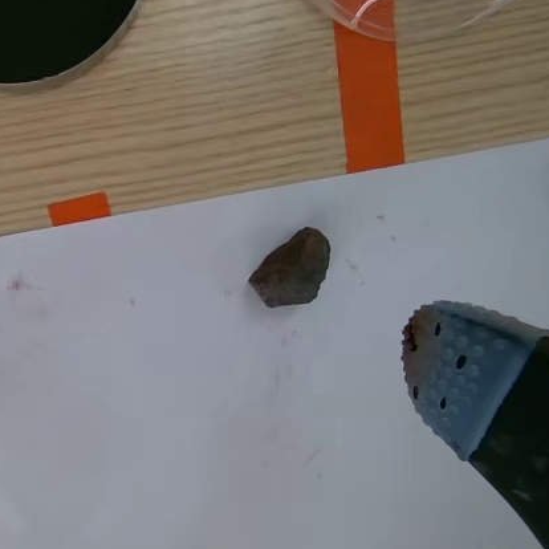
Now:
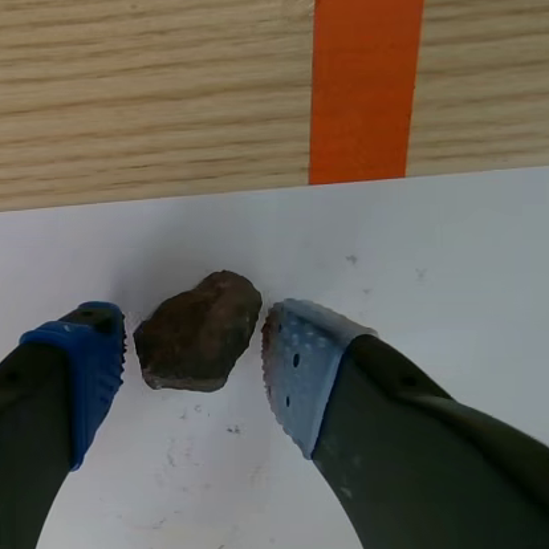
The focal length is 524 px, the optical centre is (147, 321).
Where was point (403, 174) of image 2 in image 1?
[403, 161]
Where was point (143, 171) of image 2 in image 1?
[248, 174]
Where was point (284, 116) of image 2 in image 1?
[328, 134]
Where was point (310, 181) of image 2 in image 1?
[348, 171]
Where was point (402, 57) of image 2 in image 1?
[391, 96]
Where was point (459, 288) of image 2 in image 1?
[451, 231]
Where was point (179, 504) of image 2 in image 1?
[286, 412]
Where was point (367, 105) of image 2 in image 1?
[376, 124]
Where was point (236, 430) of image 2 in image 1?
[321, 347]
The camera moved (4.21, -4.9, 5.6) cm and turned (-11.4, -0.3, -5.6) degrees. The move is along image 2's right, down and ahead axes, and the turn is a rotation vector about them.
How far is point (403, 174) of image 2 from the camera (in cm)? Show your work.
In image 1: (403, 161)
Lens distortion: small
Without the rotation = (403, 161) rotated by (11.4, 0.3, 5.6) degrees = (448, 67)
Shift in y = 67 - 174 = -107 px
Pixels from centre = 67 - 321 = -254 px
Depth = (focal length * move down - pixels from centre * move ahead) / shift = (524 * (-4.9) - (-254) * 5.6) / (-107) = (-2567.6 - (-1422.4)) / (-107) = -1145.2 / (-107) = 10.7 cm
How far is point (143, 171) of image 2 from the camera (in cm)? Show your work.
In image 1: (248, 174)
Lens distortion: small
Without the rotation = (248, 174) rotated by (11.4, 0.3, 5.6) degrees = (279, 65)
Shift in x = 279 - 143 = 136 px
Pixels from centre = 279 - 147 = 132 px
Depth = (focal length * move right - pixels from centre * move ahead) / shift = (524 * 4.21 - 132 * 5.6) / 136 = (2206.04 - 739.2) / 136 = 1466.84 / 136 = 10.8 cm
